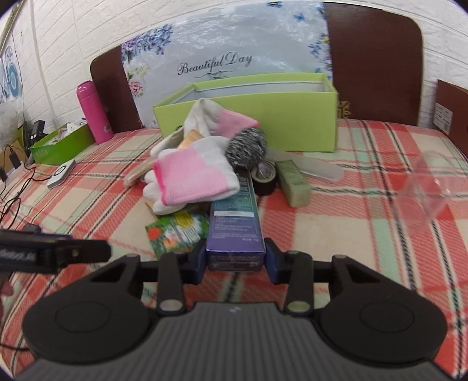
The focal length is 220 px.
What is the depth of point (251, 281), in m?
0.163
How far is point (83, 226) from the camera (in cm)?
25.2
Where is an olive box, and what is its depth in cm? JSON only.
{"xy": [294, 183], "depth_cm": 21.8}
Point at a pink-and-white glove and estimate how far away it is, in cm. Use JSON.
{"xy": [192, 175], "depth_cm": 18.8}
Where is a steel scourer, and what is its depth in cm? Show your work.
Position in the image: (245, 144)
Edge pixels: (236, 133), (258, 166)
Apparent size = √((258 − 236)² + (166 − 133)²) = 40 px
Actual size ≈ 4.6 cm
Depth = focal length × actual size / apparent size = 220 × 4.6 / 40 = 25.3 cm
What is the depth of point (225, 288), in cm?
16.1
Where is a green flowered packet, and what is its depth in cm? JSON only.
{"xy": [175, 231], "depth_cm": 19.3}
